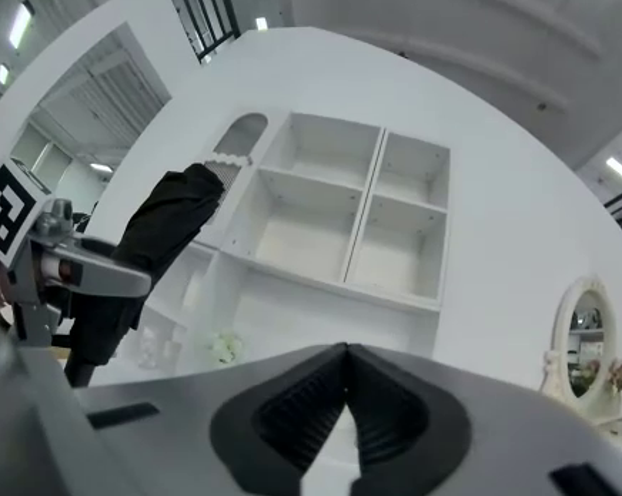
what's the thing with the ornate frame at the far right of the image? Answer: It's an oval mirror in an ornate white frame.
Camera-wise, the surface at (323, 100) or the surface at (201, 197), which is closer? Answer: surface at (201, 197)
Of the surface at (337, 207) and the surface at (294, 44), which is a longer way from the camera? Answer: surface at (294, 44)
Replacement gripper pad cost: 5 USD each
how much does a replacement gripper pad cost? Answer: A replacement gripper pad costs 5 USD.
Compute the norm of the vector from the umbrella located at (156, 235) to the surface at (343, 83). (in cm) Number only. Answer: 147.2
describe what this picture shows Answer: A wide-angle gripper camera view of a white room with empty built-in shelves, a folded black umbrella on the left and an oval mirror on the right.
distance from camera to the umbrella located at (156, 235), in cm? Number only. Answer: 19.7
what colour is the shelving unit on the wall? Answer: white
